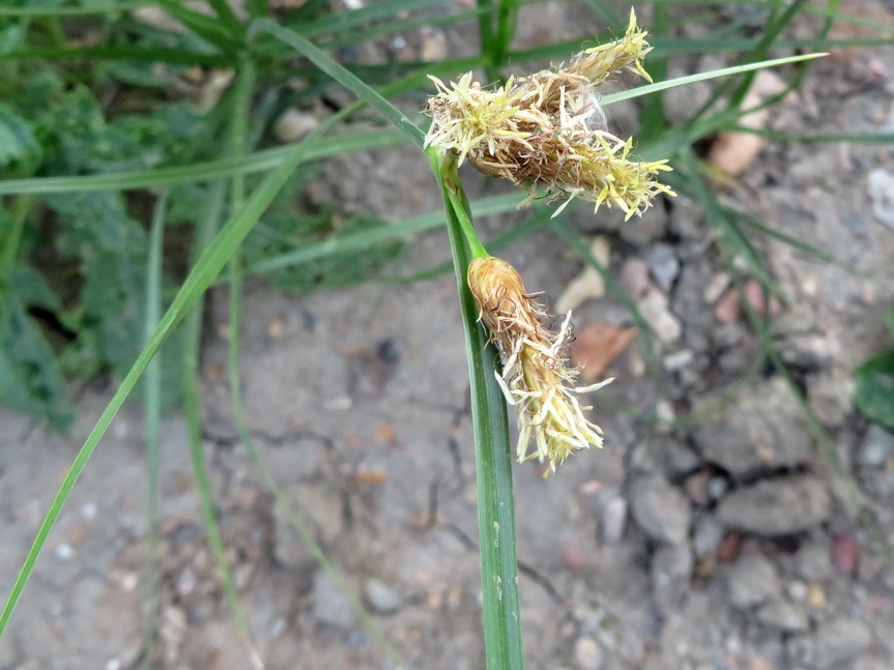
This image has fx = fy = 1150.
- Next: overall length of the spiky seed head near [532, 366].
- 21mm
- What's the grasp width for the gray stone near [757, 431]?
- 23mm
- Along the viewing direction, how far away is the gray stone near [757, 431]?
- 244mm
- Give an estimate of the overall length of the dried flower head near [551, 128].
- 25mm
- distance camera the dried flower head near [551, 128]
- 115mm
